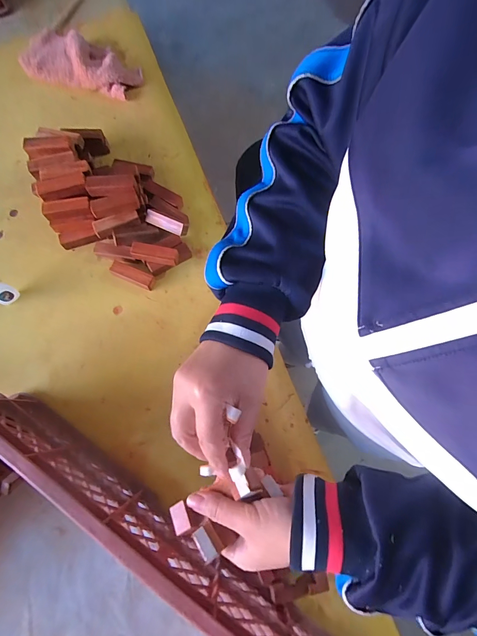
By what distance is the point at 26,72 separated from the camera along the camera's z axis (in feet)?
2.283

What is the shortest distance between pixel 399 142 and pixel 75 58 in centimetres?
77.8

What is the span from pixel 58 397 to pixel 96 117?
1.814 feet

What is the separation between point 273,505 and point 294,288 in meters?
0.173

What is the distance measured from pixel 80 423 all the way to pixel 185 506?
1.031 feet

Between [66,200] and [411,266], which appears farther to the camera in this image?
[66,200]

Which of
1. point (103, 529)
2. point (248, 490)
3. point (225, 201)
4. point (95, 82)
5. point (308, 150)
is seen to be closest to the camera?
point (248, 490)

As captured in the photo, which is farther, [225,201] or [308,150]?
[225,201]

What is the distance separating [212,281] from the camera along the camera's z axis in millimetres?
296

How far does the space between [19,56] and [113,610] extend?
1019mm

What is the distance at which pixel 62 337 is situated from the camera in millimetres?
555

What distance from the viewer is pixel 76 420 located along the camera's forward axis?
20.50 inches

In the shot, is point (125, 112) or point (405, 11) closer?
point (405, 11)

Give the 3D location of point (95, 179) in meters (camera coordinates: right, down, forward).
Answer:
(-0.233, -0.225, 0.540)

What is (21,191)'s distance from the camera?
24.85 inches

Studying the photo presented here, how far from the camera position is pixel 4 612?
1.437ft

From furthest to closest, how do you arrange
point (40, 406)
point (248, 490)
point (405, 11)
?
point (40, 406) > point (248, 490) > point (405, 11)

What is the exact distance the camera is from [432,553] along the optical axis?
0.740ft

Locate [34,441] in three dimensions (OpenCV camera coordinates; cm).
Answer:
(-25.7, 15.6, 42.0)

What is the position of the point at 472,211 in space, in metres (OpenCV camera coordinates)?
(0.118, -0.053, 0.168)

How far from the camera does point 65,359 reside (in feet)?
1.784

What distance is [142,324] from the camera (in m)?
0.565

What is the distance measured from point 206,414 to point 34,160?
1.793 ft
